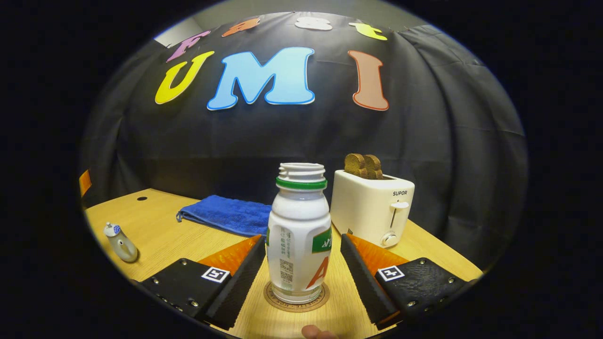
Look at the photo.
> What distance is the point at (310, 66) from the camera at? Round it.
Approx. 38 cm.
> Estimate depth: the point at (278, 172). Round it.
Approx. 44 cm.
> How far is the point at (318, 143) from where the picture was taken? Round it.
Approx. 42 cm.
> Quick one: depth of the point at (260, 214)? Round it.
Approx. 38 cm.
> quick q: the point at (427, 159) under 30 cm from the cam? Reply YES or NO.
NO.
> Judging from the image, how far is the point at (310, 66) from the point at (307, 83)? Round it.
Approx. 9 cm.
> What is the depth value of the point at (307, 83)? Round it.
Approx. 39 cm.
